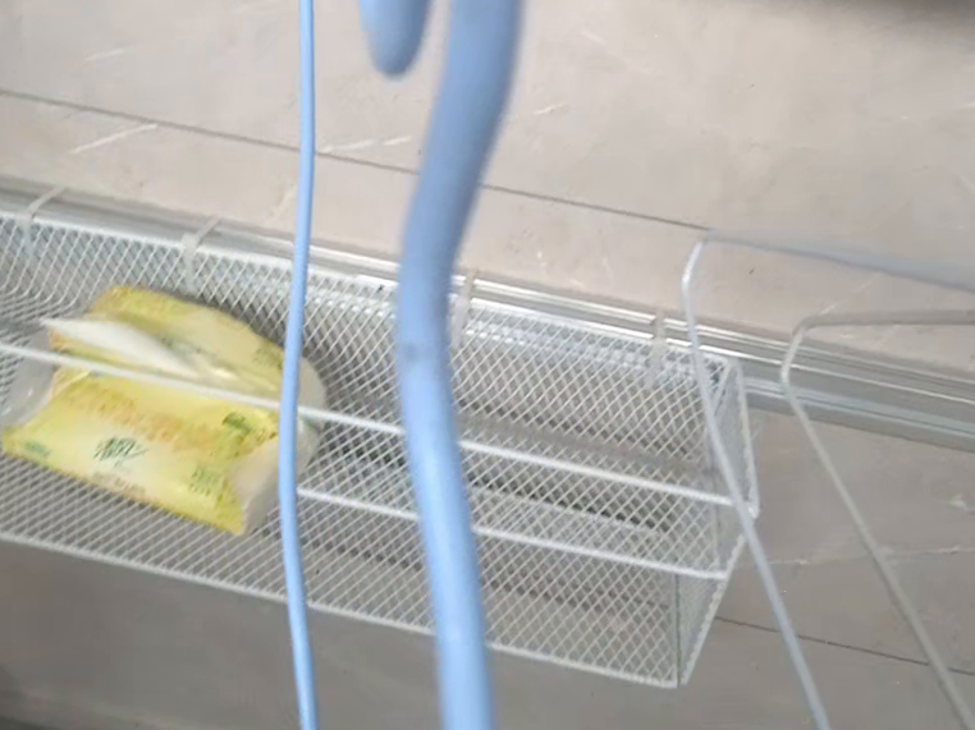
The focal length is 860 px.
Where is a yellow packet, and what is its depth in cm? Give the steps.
Position in the image: (181, 448)
Edges: (128, 496), (195, 303)
Span in the image = √((195 − 128)² + (496 − 303)²) = 204 px
Real span ≈ 9.7 cm
Distance = focal length × real span ÷ span in the image = 860 × 9.7 ÷ 204 = 40.9 cm
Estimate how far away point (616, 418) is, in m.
0.491
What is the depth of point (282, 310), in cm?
48.1
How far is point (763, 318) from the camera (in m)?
0.476
